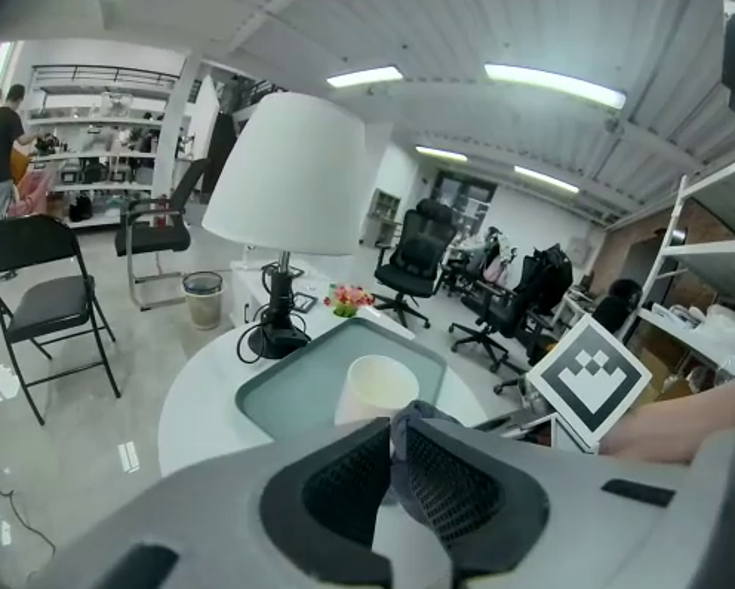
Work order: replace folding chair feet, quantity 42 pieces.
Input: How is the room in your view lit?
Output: It is brightly lit, with long light panels glowing on the ceiling.
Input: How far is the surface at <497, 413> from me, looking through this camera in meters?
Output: 1.19
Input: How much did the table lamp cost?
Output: The photo can't tell me that.
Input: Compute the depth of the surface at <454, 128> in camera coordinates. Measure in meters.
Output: 3.18
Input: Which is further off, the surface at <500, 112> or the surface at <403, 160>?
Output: surface at <403, 160>
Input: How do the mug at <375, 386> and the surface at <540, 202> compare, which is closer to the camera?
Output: mug at <375, 386>
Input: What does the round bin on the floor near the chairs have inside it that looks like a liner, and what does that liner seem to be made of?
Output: The liner seems to be made of thin plastic.
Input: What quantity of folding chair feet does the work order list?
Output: 42 pieces
